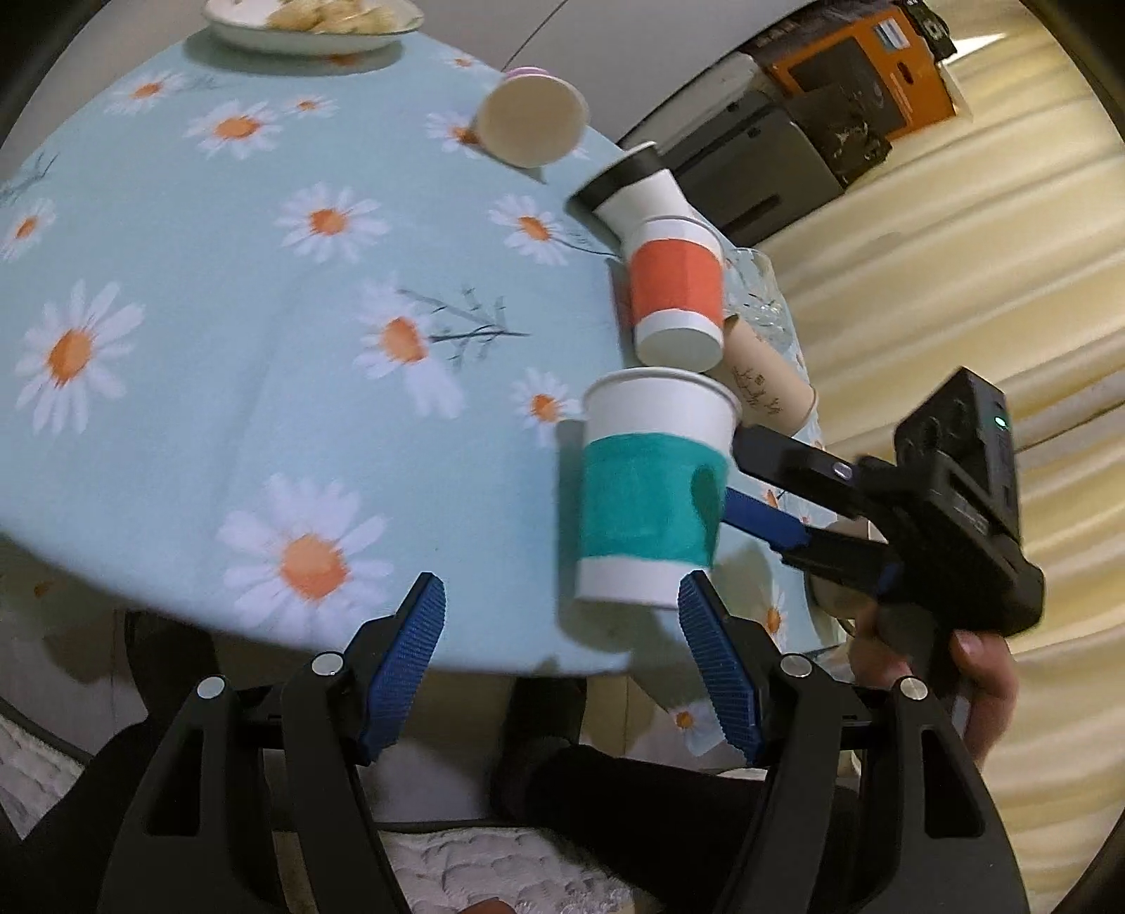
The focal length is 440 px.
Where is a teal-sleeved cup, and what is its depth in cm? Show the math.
Pixel: (658, 427)
Edges: (582, 480), (724, 493)
Span in the image = sqrt((724 - 582)**2 + (493 - 480)**2) = 143 px
Real span ~ 5.7 cm
Depth = focal length * real span / span in the image = 440 * 5.7 / 143 = 17.5 cm
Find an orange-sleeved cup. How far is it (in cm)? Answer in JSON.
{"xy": [673, 255], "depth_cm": 24.0}
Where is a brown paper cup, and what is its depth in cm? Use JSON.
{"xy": [775, 398], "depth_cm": 28.3}
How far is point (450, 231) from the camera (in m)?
0.20
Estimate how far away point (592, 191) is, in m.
0.26
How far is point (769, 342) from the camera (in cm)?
31.0
